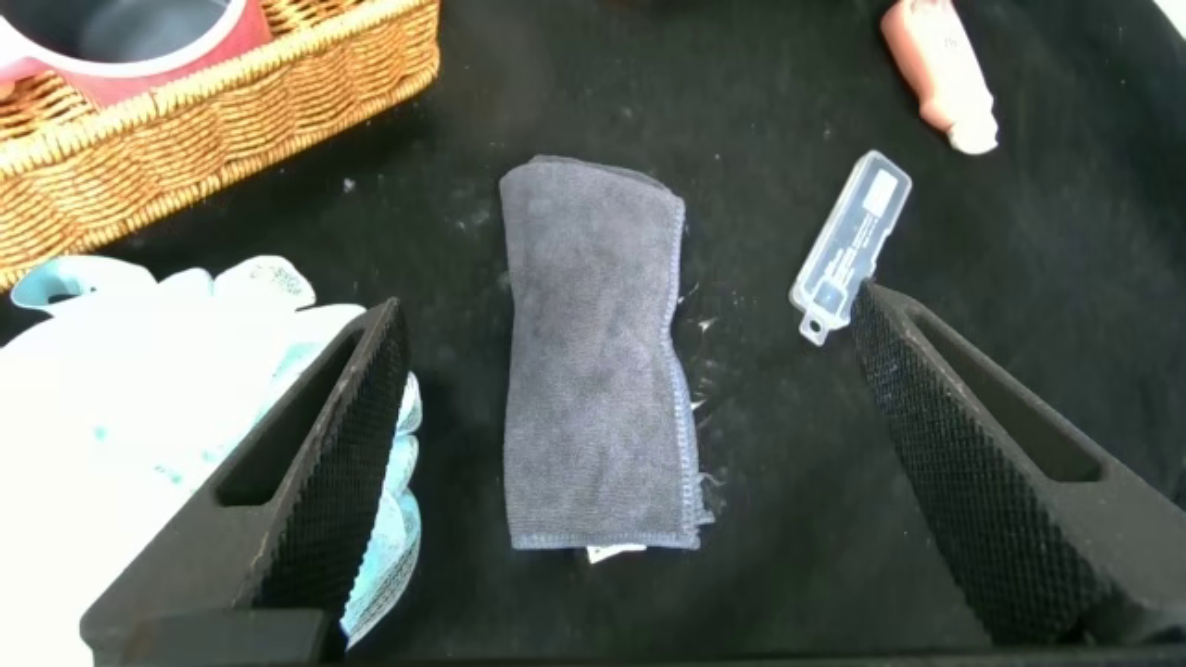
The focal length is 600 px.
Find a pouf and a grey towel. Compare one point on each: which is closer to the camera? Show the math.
Pouf: at (112, 373), depth ≈ 16.6 cm
Grey towel: at (593, 373), depth ≈ 26.7 cm
Depths: 16.6 < 26.7
Closer to the camera: pouf
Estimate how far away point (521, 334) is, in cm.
27.4
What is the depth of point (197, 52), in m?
0.22
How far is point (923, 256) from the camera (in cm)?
37.8
